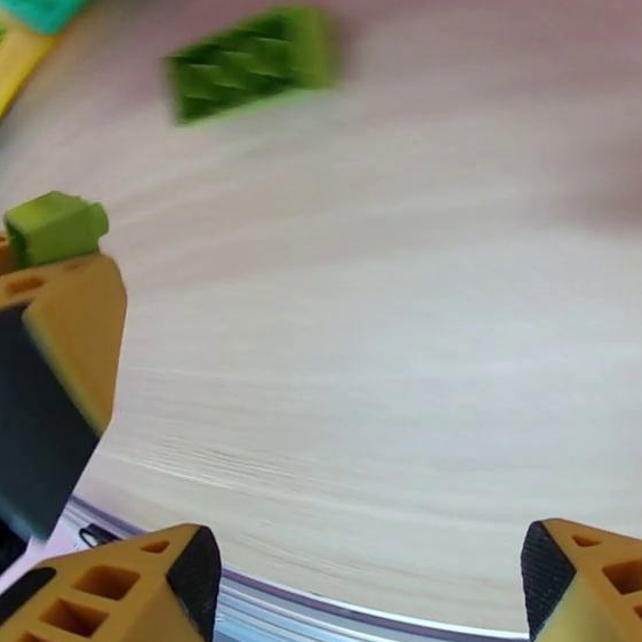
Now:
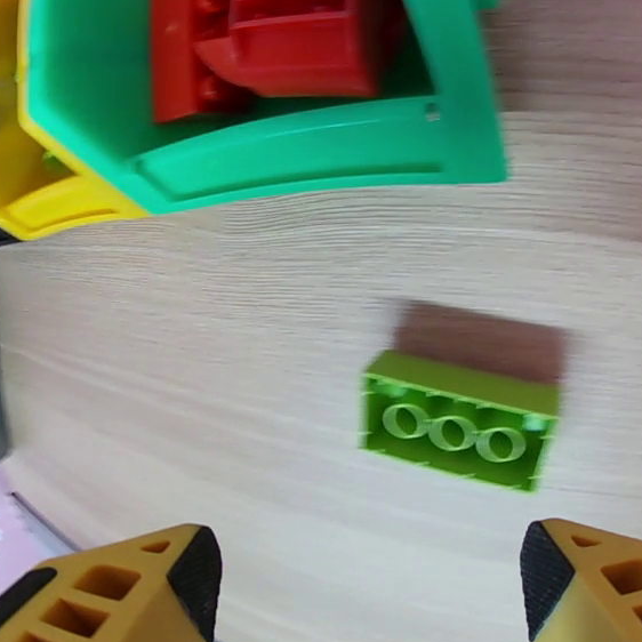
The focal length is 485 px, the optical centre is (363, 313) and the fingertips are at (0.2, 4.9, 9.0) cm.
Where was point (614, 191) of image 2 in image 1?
out of view
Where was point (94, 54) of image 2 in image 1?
out of view
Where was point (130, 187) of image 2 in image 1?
[29, 14]
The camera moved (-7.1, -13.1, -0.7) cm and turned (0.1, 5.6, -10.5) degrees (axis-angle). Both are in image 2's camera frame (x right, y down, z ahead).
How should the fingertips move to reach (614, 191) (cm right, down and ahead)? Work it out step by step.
Match in image 1: out of view, so can't triangulate
Depth by eye ≈ 12.4 cm
Right of the camera ≈ 7.4 cm
Down from the camera ≈ -3.6 cm
From the fingertips = (right, down, depth) − fingertips = (7.4, -3.6, 12.4) − (0.2, 4.9, 9.0) = (7.2, -8.5, 3.4) cm
Between the fingers? no
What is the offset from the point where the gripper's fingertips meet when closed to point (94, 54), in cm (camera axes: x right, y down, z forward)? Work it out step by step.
Match in image 1: out of view, so can't triangulate
Depth by eye ≈ 11.0 cm
Right of the camera ≈ -8.1 cm
Down from the camera ≈ -7.8 cm
From the fingertips = (right, down, depth) − fingertips = (-8.1, -7.8, 11.0) − (0.2, 4.9, 9.0) = (-8.3, -12.7, 2.0) cm
Between the fingers? no
